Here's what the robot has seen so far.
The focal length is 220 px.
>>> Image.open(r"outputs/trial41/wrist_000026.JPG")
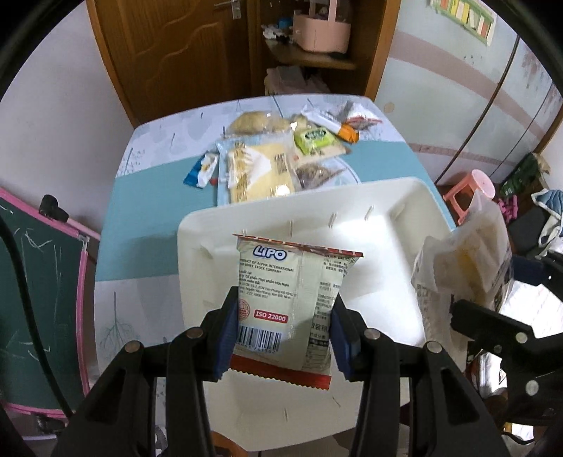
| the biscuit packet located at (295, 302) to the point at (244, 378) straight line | 7 in. |
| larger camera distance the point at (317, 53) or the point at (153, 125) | The point at (317, 53). |
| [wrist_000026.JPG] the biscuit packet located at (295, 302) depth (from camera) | 4 in. |
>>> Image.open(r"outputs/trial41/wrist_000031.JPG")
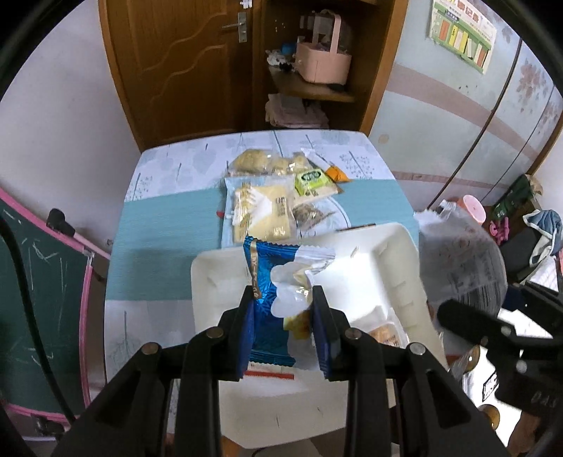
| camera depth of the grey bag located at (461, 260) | 4 in. |
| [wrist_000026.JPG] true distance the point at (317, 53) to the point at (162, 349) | 36 in. |
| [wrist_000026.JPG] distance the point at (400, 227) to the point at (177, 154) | 17 in. |
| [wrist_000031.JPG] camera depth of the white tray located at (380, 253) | 14 in. |
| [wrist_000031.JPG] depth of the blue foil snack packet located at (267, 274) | 4 in. |
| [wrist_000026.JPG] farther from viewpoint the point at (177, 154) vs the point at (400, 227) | The point at (177, 154). |
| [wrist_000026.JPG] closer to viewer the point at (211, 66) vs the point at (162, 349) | The point at (162, 349). |
